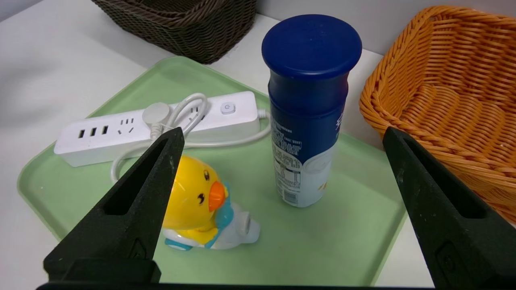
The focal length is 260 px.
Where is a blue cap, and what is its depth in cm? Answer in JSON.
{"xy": [312, 42], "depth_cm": 12.7}
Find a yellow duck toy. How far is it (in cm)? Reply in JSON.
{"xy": [199, 191], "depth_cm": 16.9}
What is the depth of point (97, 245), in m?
0.06
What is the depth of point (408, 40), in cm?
25.9
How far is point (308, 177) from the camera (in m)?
0.20
